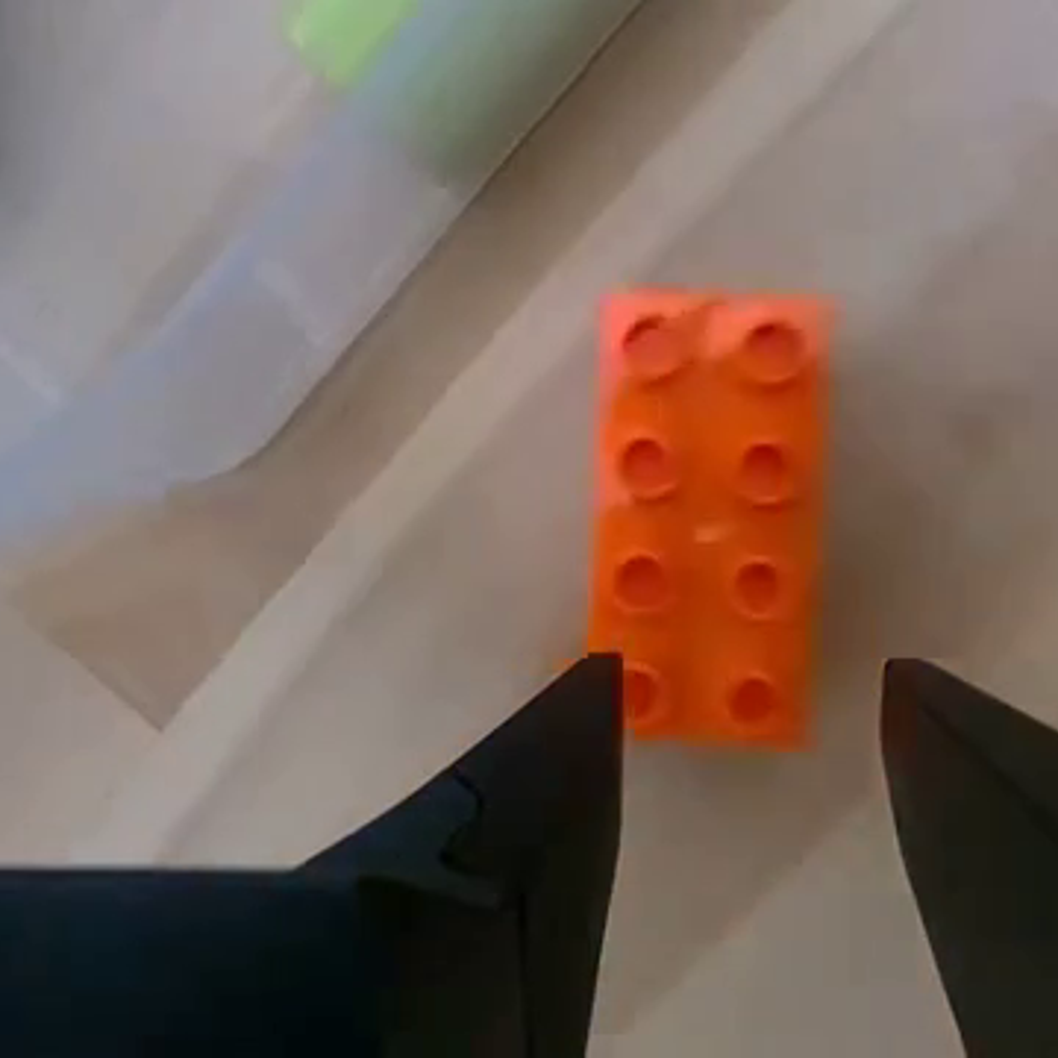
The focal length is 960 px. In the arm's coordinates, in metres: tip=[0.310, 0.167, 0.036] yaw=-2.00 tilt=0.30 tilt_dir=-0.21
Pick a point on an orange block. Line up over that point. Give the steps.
Orange block: at (706, 518)
Spot straight below the gripper: (727, 665)
Offset right in the image ≈ -0.003 m
Offset up in the image ≈ 0.021 m
Image right, in the arm's axes = (cos(yaw), sin(yaw)) = (cos(-2.00), sin(-2.00)) = (-0.416, -0.909)
Image up, in the arm's axes = (-sin(yaw), cos(yaw)) = (0.909, -0.416)
Move = offset right · image right + offset up · image up = -0.003 · (-0.416, -0.909) + 0.021 · (0.909, -0.416) = (0.020, -0.006) m
New position = tip + move = (0.310, 0.167) + (0.020, -0.006) = (0.330, 0.161) m
Length of the move = √(0.020² + (-0.006)²) = 0.021 m
Already lined up (within 0.02 m)? 0.021 ≥ 0.02, so no
